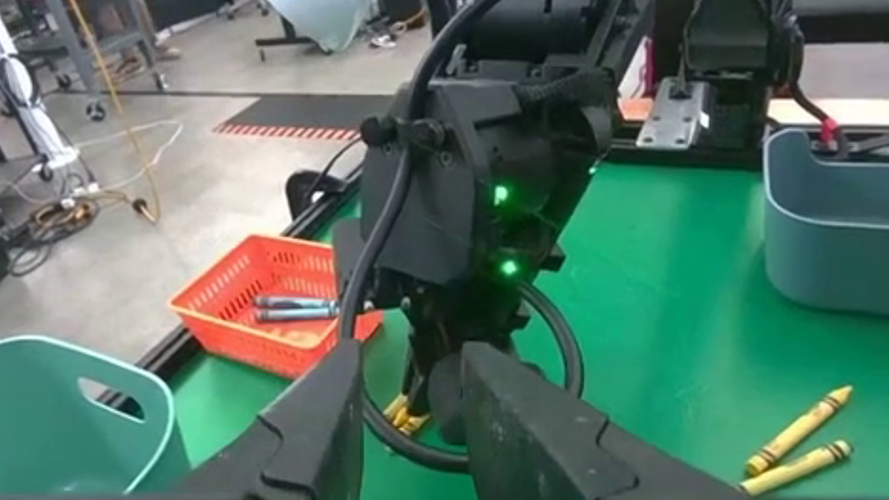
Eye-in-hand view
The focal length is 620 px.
How far ahead of the fingertips, along the approach axis, is the teal bin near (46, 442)? Round it. Use a full sentence.
Answer:
Measured along the approach axis, the fingertips are short of the teal bin by 9 inches.
How far ahead of the fingertips, along the approach axis, is the yellow crayon near (804, 425)? Round it. Use a full sentence.
Answer:
Measured along the approach axis, the fingertips are short of the yellow crayon near (804, 425) by 8 inches.
How should I move — left/right, up/down — so the gripper aims at the teal bin? Round it. Use a full sentence.
Answer:
Depth aside, aligning with the teal bin needs a move of 8 inches to the left and 7 inches down.
Does the robot need to move its hand up or down, as its camera sees things, to point at the yellow crayon near (804, 425)? Use a full sentence.
Answer:
In the wrist camera frame, the gripper points at the yellow crayon near (804, 425) by going down.
What's the left-right separation from the fingertips to the yellow crayon near (804, 425)? Round it. Use a full sentence.
Answer:
Compared with the fingertips, the yellow crayon near (804, 425) sits off to the side by 10 inches to the right.
